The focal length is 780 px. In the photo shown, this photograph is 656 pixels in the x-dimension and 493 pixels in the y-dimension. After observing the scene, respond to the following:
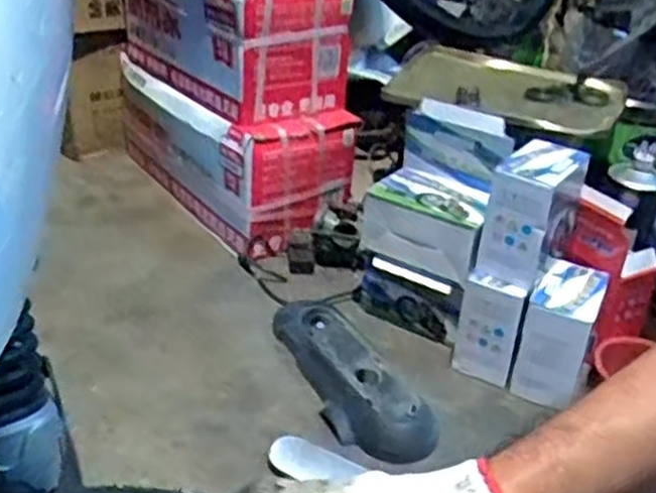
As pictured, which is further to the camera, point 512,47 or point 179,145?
point 512,47

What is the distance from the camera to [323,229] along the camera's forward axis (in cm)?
125.6

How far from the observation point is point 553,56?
162.6 centimetres

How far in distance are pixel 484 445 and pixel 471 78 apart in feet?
1.928

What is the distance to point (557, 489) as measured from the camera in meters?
0.327

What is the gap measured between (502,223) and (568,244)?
13.2 centimetres

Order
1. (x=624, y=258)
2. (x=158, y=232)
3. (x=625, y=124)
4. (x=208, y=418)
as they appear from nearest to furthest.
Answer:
(x=208, y=418)
(x=624, y=258)
(x=625, y=124)
(x=158, y=232)

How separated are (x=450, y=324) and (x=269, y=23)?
0.515 meters

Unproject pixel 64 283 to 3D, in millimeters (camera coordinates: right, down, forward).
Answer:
(-387, 55, 1148)

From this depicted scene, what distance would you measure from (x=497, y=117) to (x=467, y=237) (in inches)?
6.34

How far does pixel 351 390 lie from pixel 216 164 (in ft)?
1.605

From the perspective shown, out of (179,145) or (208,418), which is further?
(179,145)

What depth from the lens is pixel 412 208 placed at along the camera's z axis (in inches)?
40.79

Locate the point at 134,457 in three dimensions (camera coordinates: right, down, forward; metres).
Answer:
(-0.214, 0.233, 0.860)

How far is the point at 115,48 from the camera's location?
1519 millimetres

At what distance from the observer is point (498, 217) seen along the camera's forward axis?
0.949 meters

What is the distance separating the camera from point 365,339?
1.031m

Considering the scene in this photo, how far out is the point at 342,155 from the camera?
1.276 metres

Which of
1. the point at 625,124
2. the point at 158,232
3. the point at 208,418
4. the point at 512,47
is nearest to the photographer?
the point at 208,418

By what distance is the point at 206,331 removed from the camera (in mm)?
1092

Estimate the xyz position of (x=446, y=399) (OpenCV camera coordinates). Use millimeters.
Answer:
(152, 196, 988)

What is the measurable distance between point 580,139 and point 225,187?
552 millimetres

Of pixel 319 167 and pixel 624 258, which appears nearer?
pixel 624 258
